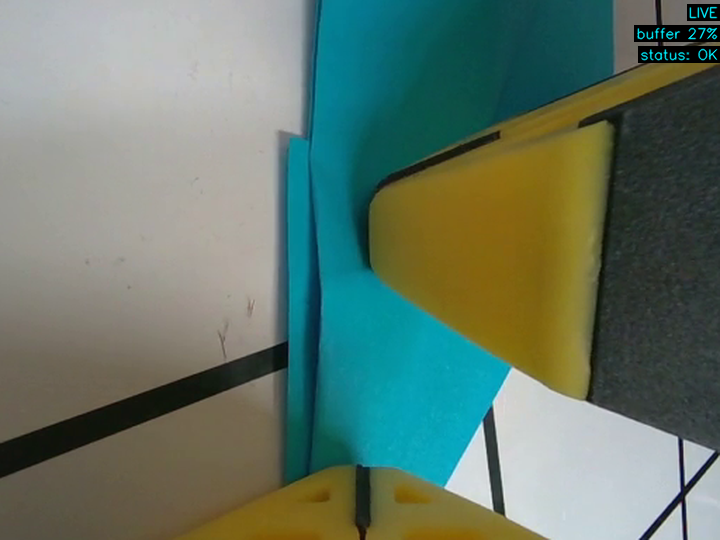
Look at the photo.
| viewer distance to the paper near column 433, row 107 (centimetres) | 10.6 |
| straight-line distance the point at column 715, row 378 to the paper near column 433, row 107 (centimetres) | 6.5 |
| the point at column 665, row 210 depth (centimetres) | 6.3 |
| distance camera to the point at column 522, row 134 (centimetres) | 7.9 |
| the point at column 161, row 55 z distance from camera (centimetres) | 7.4 |
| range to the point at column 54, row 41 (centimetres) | 6.6 |
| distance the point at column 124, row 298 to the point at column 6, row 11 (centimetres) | 3.5 |
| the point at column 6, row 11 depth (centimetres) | 6.3 |
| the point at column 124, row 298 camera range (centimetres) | 7.1 |
